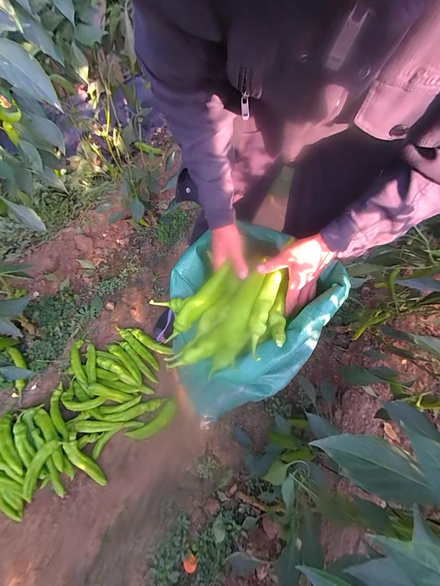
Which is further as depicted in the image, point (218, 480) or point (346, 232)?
point (218, 480)

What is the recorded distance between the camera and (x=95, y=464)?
832 millimetres

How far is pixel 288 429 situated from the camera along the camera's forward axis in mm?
754

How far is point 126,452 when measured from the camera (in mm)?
876

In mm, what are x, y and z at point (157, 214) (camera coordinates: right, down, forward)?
(-315, -398, 1271)

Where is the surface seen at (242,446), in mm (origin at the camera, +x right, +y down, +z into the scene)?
(77, 530, 869)

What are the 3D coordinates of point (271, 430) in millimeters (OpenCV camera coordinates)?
(183, 488, 890)

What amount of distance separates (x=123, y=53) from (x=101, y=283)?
0.81 meters

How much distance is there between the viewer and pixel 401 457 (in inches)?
12.23

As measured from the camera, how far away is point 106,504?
80.7 cm

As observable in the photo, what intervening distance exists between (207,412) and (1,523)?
2.307ft

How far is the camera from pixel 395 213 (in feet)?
1.24

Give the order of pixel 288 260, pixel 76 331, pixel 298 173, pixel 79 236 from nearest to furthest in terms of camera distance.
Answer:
pixel 288 260, pixel 298 173, pixel 76 331, pixel 79 236

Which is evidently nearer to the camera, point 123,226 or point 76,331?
point 76,331

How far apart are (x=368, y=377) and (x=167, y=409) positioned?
0.68 m

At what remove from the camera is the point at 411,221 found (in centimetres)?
39.2

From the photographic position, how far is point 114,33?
743 millimetres

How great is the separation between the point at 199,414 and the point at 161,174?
44.08 inches

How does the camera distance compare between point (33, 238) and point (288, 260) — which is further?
point (33, 238)

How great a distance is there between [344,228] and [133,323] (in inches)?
36.42

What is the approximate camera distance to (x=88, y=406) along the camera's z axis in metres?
0.89

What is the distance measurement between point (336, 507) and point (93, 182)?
1.68 metres

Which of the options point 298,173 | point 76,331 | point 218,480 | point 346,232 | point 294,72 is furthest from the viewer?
point 76,331
